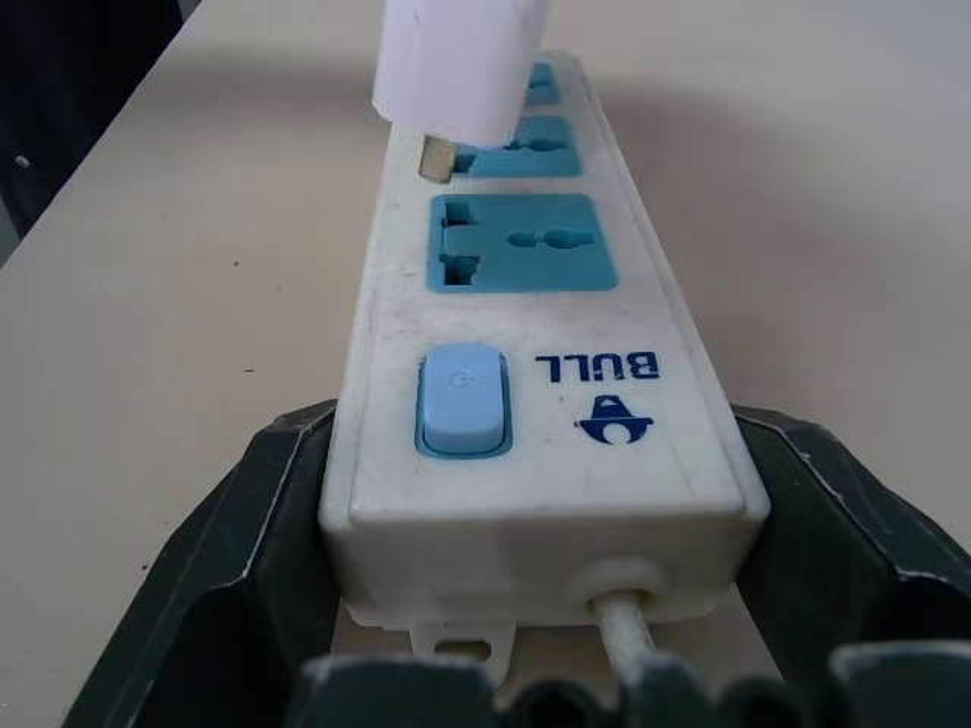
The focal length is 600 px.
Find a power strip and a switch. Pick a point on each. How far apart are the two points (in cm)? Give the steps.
Power strip: at (537, 458), depth ≈ 7.4 cm
Switch: at (463, 410), depth ≈ 7.5 cm
Difference in the image plane ≈ 1.1 cm
Depth difference = 7.5 - 7.4 = 0.1 cm
Distance = sqrt(difference in the image plane^2 + depth difference^2) = sqrt(1.1^2 + 0.1^2) = 1.1 cm
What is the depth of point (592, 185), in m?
0.122
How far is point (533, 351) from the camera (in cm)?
8.7
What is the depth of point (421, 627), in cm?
8.2
